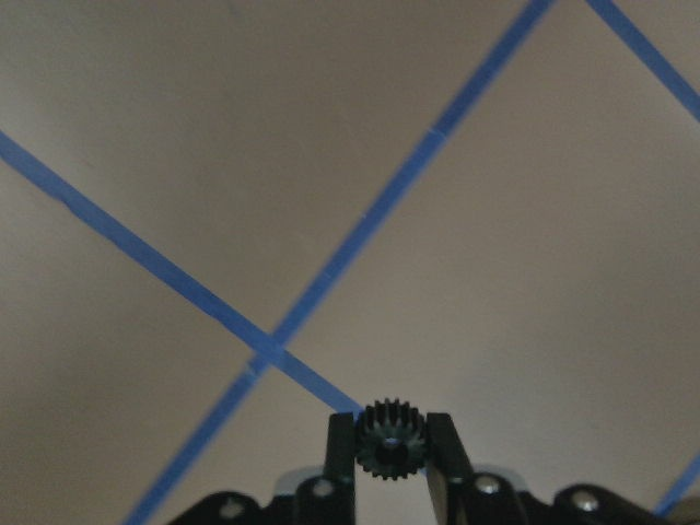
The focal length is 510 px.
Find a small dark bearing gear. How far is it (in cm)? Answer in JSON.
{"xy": [392, 448], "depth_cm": 14.4}
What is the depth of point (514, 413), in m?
0.276
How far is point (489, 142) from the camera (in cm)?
25.4
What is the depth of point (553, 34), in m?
0.250
